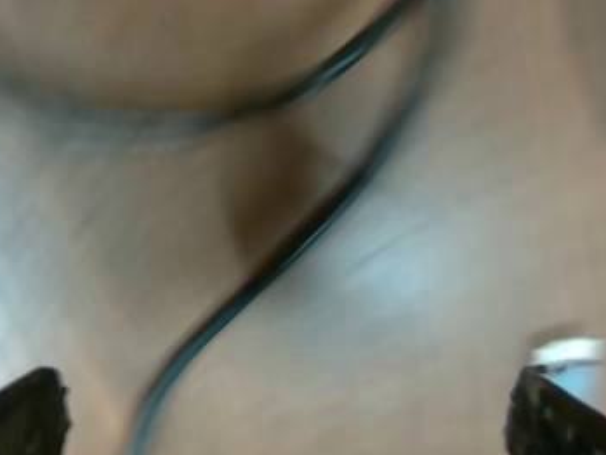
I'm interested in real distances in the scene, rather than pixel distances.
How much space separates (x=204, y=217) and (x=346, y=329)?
0.178 feet

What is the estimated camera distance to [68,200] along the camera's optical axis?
0.482ft

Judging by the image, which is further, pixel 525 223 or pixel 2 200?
pixel 525 223

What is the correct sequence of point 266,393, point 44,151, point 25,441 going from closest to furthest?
1. point 25,441
2. point 44,151
3. point 266,393

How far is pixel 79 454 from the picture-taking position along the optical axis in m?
0.164

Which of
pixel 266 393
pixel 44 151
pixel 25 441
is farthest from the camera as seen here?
pixel 266 393

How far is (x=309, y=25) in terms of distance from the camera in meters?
0.148

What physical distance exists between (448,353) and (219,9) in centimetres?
12.2

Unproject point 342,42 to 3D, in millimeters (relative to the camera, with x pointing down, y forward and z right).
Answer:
(-50, 151, 11)

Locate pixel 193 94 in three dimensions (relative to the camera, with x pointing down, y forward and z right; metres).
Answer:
(-0.035, 0.147, -0.029)

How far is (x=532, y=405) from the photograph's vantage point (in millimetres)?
91

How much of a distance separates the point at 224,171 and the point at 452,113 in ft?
0.219

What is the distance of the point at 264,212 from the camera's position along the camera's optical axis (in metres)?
0.158

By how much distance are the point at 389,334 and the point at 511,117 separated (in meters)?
0.074

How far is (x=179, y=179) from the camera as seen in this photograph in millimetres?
151

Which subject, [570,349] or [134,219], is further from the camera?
[570,349]

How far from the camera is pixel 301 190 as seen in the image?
0.518 ft

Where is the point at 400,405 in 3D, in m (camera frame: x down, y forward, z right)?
(0.056, 0.180, 0.030)

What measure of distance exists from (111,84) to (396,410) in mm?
128

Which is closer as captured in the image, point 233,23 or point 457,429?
point 233,23

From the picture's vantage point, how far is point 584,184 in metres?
0.174

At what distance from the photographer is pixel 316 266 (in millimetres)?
164

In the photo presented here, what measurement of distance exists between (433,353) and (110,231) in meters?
0.103
